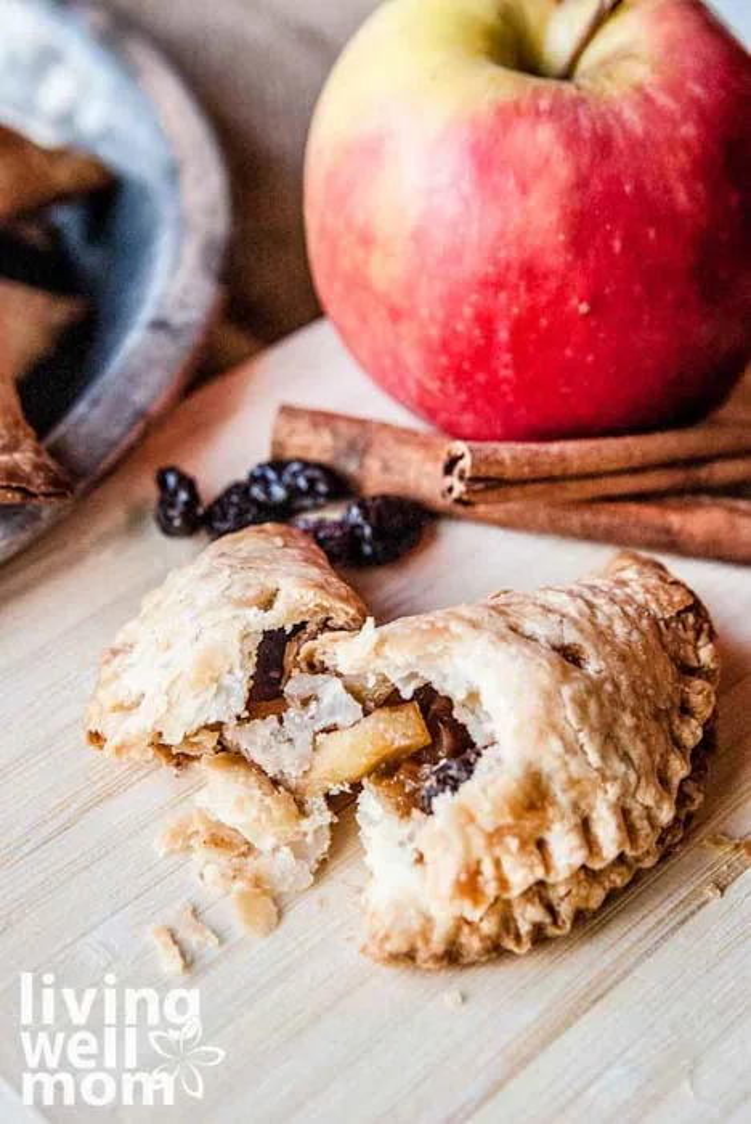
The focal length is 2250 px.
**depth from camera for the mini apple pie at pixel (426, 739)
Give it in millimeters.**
Close to 337 millimetres.

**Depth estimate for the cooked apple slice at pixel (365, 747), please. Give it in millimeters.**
338 millimetres, roughly.

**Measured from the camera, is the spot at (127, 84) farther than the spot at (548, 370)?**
yes

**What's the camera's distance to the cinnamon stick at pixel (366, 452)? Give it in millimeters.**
Depth: 414 millimetres.

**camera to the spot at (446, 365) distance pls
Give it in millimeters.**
The depth is 398 millimetres.

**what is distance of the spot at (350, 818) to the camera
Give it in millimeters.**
Roughly 347 millimetres.

